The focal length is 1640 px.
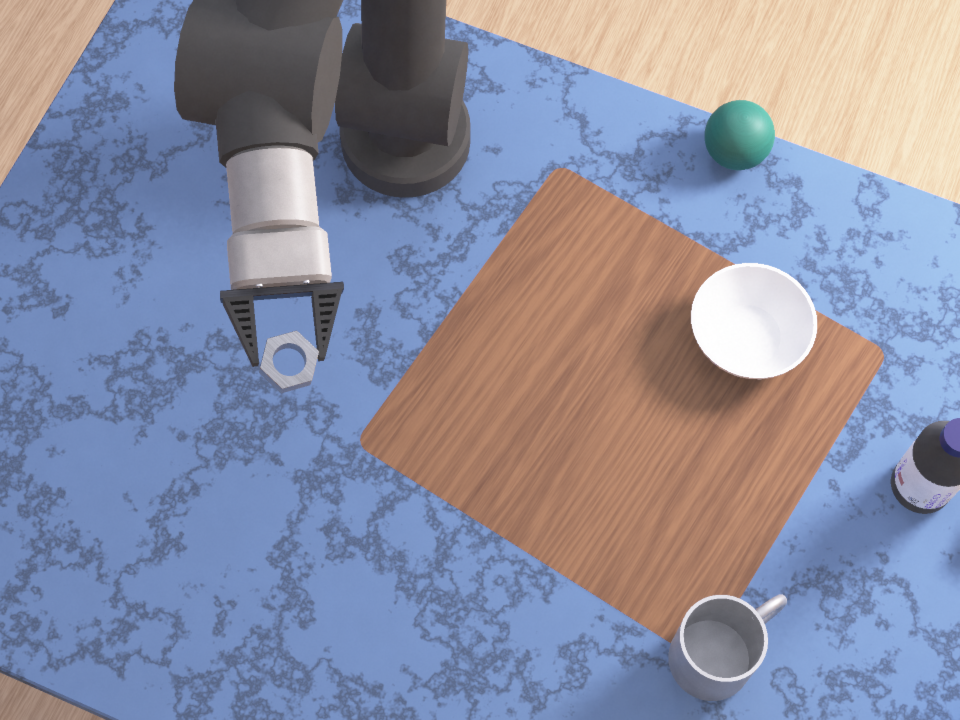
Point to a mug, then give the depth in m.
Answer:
(720, 645), 1.399 m

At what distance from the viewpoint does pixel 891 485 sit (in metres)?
1.460

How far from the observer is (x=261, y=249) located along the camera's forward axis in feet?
3.874

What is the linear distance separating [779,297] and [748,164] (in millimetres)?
133

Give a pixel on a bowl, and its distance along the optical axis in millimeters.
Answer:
(753, 321), 1517 millimeters

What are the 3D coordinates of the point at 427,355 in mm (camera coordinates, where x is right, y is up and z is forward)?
(-48, 4, 1504)

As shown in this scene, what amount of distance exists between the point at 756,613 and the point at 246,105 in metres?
0.574

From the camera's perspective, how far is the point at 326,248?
119.6cm

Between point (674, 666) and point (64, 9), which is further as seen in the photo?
point (64, 9)

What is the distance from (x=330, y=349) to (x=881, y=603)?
540 mm

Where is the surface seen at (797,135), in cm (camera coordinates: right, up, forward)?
(45.9, 32.4, 236.6)

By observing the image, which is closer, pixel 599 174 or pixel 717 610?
pixel 717 610

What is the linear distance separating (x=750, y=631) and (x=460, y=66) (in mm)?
557

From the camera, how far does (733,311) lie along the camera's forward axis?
1.521m

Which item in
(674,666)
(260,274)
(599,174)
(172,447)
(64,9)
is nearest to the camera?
(260,274)

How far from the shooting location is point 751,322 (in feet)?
4.976

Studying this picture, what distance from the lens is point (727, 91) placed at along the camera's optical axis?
2.393m

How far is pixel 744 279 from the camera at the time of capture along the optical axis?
1.514m

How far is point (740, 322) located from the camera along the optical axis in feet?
4.975
